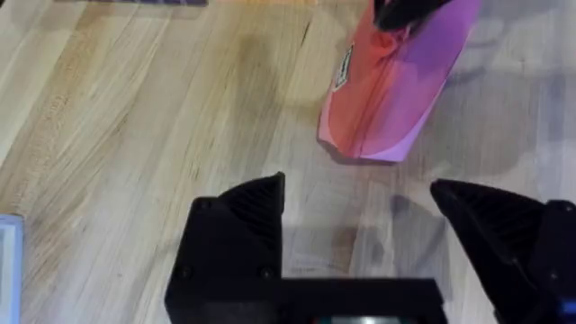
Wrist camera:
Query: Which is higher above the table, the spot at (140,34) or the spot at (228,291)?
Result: the spot at (228,291)
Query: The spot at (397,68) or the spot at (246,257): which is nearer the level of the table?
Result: the spot at (397,68)
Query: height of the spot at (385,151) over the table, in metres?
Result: 0.038 m
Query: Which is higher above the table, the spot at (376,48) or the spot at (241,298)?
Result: the spot at (241,298)
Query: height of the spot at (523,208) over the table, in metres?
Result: 0.141 m
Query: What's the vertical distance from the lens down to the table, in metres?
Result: 0.278 m
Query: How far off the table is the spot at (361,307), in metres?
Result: 0.191 m
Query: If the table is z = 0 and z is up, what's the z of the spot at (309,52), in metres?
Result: 0.000 m
